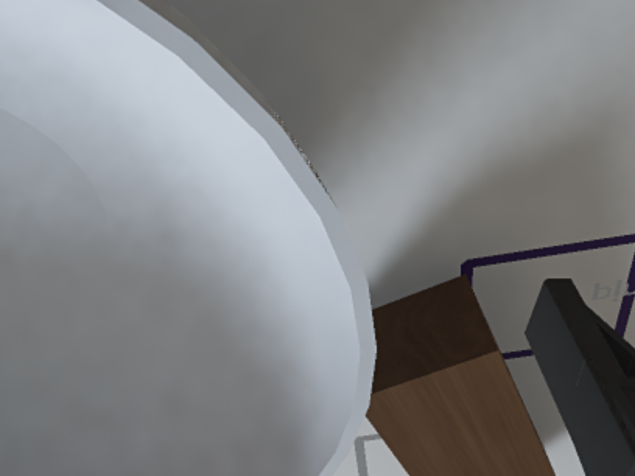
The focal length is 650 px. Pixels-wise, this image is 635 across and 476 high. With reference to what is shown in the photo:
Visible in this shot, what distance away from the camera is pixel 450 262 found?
188 mm

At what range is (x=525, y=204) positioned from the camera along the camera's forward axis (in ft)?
0.581

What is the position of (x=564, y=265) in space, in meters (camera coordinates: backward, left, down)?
(-0.193, -0.070, 0.008)

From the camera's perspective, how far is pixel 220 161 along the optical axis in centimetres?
13.4

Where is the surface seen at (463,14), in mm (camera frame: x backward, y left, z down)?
(-141, -31, -47)

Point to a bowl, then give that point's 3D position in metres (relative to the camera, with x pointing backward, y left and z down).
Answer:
(53, 232), at (-0.160, 0.067, -0.001)

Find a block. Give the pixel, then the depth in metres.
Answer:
(459, 419), 0.188 metres

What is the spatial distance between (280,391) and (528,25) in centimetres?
10.1

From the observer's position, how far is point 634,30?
0.487ft

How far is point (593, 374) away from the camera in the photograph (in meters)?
0.100

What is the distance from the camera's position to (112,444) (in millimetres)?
190

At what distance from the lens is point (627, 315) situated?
0.690 ft

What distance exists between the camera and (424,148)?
162mm
